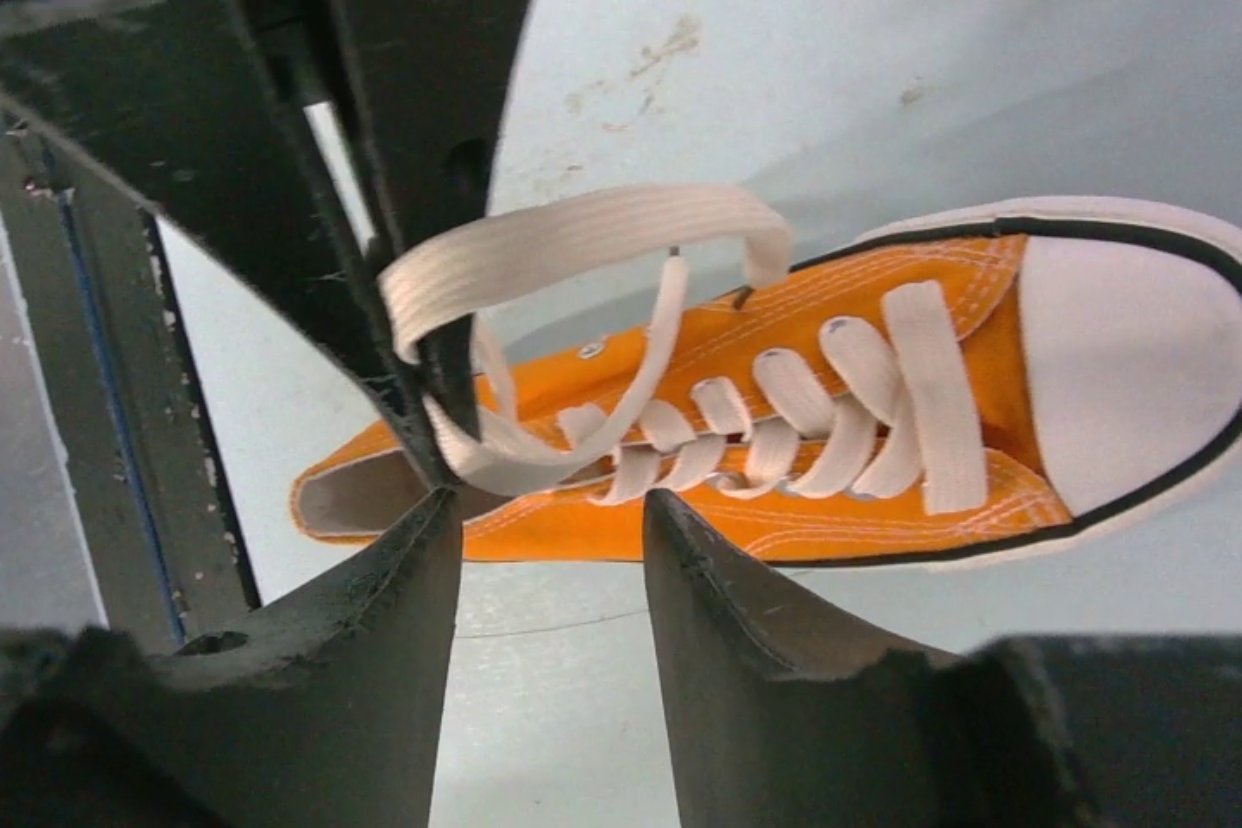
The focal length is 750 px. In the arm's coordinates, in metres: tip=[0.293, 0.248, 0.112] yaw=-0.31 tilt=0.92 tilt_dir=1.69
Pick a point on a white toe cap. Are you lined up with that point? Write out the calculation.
White toe cap: pixel (1137, 319)
Where the gripper would land if it went straight down: (617, 479)
Gap right in the image: about 0.104 m
Gap up in the image: about 0.035 m
Image right, in the arm's axes = (cos(yaw), sin(yaw)) = (cos(-0.31), sin(-0.31)) = (0.952, -0.305)
Image up, in the arm's axes = (-sin(yaw), cos(yaw)) = (0.305, 0.952)
Move = gap right * image right + gap up * image up = 0.104 * (0.952, -0.305) + 0.035 * (0.305, 0.952) = (0.110, 0.002) m
Goal = tip + move = (0.293, 0.248) + (0.110, 0.002) = (0.403, 0.250) m
Distance to move = sqrt(0.110^2 + 0.002^2) = 0.110 m
Lined up (within 0.02 m)? 0.110 >= 0.02, so no
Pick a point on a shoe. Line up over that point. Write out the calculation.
Shoe: pixel (954, 395)
Where the gripper would land if it went straight down: (617, 479)
Gap right in the image: about 0.071 m
Gap up in the image: about 0.020 m
Image right, in the arm's axes = (cos(yaw), sin(yaw)) = (cos(-0.31), sin(-0.31)) = (0.952, -0.305)
Image up, in the arm's axes = (-sin(yaw), cos(yaw)) = (0.305, 0.952)
Move = gap right * image right + gap up * image up = 0.071 * (0.952, -0.305) + 0.020 * (0.305, 0.952) = (0.074, -0.003) m
Goal = tip + move = (0.293, 0.248) + (0.074, -0.003) = (0.367, 0.245) m
Distance to move = sqrt(0.074^2 + (-0.003)^2) = 0.074 m
Lined up before moving (within 0.02 m)? 0.074 >= 0.02, so no
